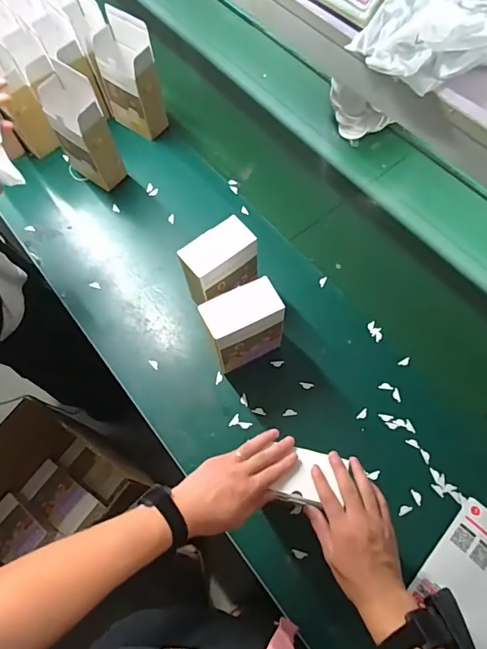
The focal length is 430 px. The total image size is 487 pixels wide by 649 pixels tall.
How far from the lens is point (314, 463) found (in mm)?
559

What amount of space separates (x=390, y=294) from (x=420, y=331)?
89 mm

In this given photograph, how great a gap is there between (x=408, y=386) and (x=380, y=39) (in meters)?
0.542

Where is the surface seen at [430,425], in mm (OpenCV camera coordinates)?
(323, 174, 742)

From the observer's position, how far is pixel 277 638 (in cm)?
52.4

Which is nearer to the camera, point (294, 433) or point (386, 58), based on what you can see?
point (386, 58)

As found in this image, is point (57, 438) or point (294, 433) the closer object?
point (294, 433)

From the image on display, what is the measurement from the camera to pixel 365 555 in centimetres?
48.8

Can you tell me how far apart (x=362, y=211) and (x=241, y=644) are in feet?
2.642

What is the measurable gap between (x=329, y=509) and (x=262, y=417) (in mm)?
254

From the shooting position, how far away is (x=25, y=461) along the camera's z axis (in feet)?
3.859

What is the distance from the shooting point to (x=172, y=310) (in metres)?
0.845

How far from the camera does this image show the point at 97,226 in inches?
37.04

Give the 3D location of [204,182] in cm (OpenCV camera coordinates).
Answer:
(-8.9, -32.3, 97.3)

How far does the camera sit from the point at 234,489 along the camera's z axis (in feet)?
1.712

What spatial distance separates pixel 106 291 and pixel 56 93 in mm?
398

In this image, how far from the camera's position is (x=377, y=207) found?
94.6 centimetres

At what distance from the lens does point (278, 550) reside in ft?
2.209

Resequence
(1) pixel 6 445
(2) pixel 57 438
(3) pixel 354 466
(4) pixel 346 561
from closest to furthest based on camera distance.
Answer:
(4) pixel 346 561, (3) pixel 354 466, (1) pixel 6 445, (2) pixel 57 438

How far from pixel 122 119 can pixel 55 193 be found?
23.8cm

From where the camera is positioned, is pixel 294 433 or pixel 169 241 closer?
pixel 294 433

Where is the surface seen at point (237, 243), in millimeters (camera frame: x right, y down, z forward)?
(-10, -136, 715)

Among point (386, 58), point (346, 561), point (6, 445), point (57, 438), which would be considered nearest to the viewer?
point (386, 58)
